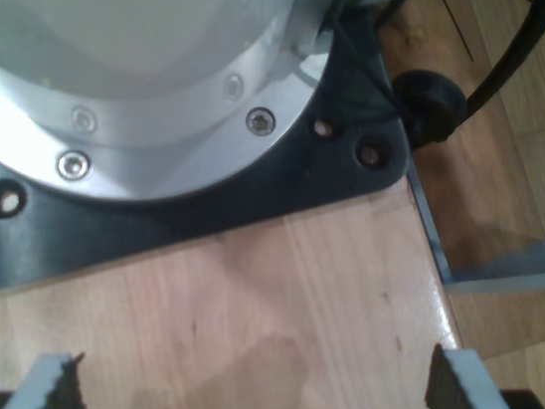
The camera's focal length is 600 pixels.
Say the depth of the point at (249, 300). No need to be exact.
=> 19 cm
Say the depth of the tabletop at (280, 298). No need to be exact.
=> 19 cm
Say the depth of the point at (110, 183). No need to be exact.
=> 16 cm
Say the depth of the point at (123, 245). No need to be exact.
=> 16 cm
Say the depth of the point at (111, 102). No need to be exact.
=> 10 cm
Say the depth of the point at (47, 364). No need to be exact.
=> 12 cm
how far apart the point at (47, 364) and the tabletop at (280, 298)
No need to be exact.
=> 8 cm
In this photo, does the point at (498, 309) lie less than 120 cm from the point the shot was taken from? Yes or no?
=> yes
